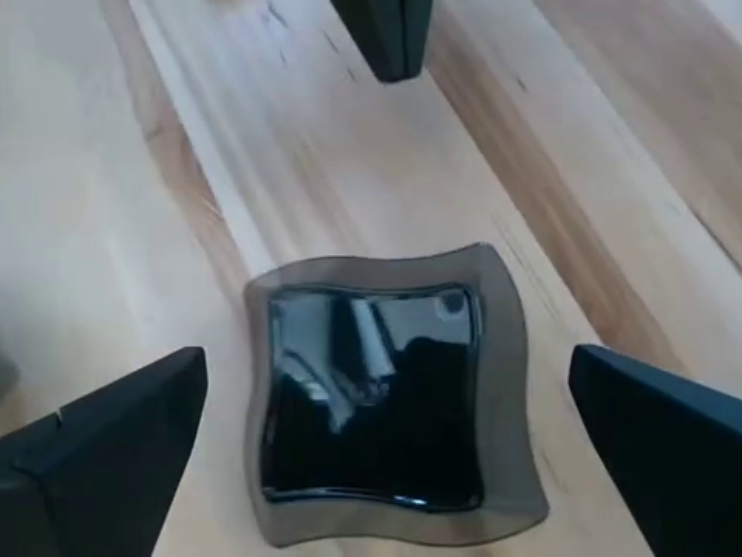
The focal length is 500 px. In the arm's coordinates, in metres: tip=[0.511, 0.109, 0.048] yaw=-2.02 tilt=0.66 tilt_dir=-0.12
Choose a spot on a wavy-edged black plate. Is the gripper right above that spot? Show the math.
Wavy-edged black plate: at (382, 393)
Spot straight below the gripper: (419, 376)
Offset right in the picture ≈ -0.010 m
Offset up in the picture ≈ -0.005 m
Picture right, in the arm's axes = (cos(yaw), sin(yaw)) = (cos(-2.02), sin(-2.02)) = (-0.434, -0.901)
Picture up, in the arm's axes = (-sin(yaw), cos(yaw)) = (0.901, -0.434)
Move = offset right · picture right + offset up · picture up = -0.010 · (-0.434, -0.901) + (-0.005) · (0.901, -0.434) = (0.000, 0.011) m
New position = tip + move = (0.511, 0.109) + (0.000, 0.011) = (0.511, 0.120) m
Distance to move = √(0.000² + 0.011²) = 0.011 m
Lined up (within 0.02 m)? 0.011 < 0.02, so yes
